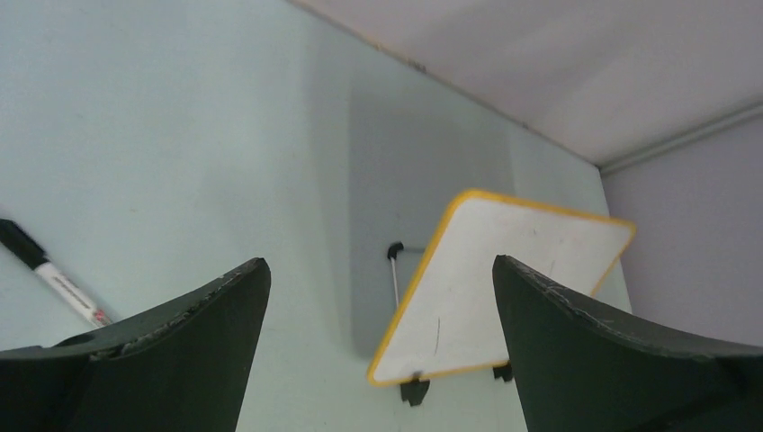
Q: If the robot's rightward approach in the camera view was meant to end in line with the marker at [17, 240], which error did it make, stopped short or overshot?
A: overshot
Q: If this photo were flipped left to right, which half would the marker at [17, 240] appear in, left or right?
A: right
